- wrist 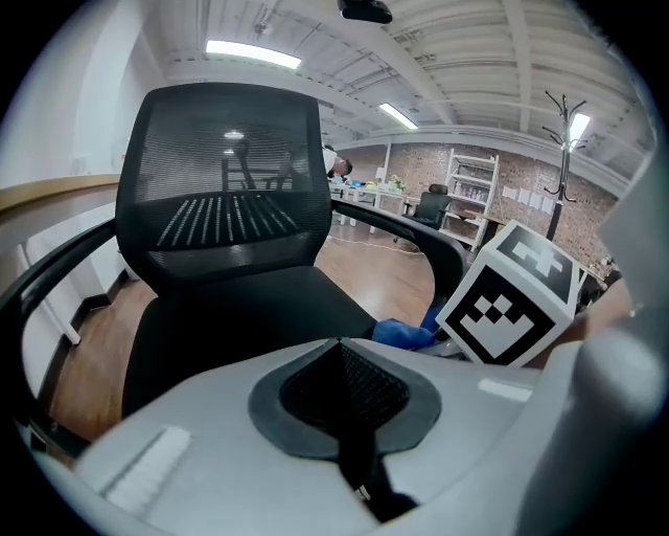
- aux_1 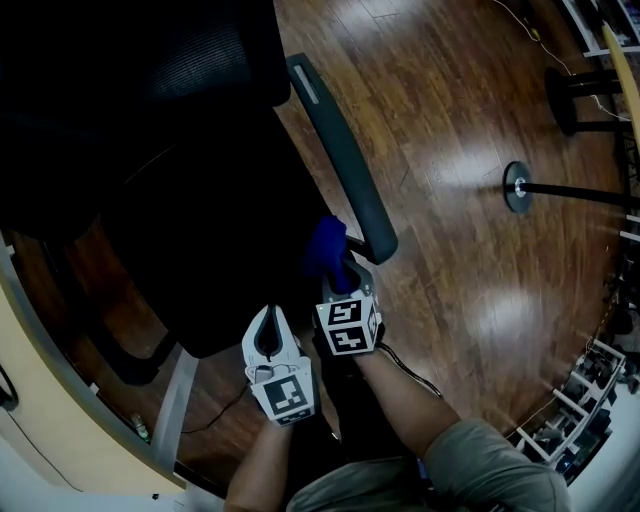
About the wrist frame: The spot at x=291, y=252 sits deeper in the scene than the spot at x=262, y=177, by 0.11 meters.
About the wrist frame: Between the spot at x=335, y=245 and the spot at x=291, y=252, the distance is 1.61 meters.
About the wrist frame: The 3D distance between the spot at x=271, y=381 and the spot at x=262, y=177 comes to 0.38 meters.
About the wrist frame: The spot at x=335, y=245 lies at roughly 2.01 meters from the camera.
